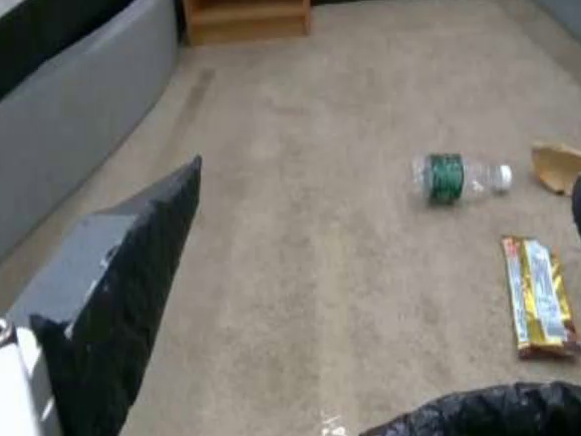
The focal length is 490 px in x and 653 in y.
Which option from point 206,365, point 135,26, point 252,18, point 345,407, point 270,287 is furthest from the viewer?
point 252,18

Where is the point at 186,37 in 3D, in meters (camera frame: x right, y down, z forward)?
(-0.336, -0.448, 1.634)

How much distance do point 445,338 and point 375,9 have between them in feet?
4.313

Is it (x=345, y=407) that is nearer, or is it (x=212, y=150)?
(x=345, y=407)

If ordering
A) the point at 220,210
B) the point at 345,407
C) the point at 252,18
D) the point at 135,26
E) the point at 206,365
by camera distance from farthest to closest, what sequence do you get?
the point at 252,18 → the point at 135,26 → the point at 220,210 → the point at 206,365 → the point at 345,407

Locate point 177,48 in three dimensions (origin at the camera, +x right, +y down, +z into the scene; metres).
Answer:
(-0.337, -0.388, 1.509)

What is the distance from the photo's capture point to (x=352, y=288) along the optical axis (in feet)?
2.303

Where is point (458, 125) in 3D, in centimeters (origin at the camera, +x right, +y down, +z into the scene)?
(37.1, -15.3, 102.7)

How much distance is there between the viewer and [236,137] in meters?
1.096

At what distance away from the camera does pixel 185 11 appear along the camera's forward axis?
1.570m

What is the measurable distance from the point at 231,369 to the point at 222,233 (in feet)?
0.812

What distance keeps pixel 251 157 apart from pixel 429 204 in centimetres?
38.0

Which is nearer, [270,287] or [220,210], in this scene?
[270,287]

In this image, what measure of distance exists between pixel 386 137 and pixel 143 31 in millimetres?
621

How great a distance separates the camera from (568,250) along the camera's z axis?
699 mm

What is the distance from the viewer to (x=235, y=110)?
1.207m

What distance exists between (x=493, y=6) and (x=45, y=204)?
146.7 centimetres

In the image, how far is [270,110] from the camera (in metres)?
1.189

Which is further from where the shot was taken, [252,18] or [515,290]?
[252,18]

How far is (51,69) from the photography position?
3.022ft

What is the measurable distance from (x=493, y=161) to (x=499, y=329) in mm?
369

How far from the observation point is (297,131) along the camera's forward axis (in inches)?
42.66

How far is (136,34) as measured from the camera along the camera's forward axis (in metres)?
1.172
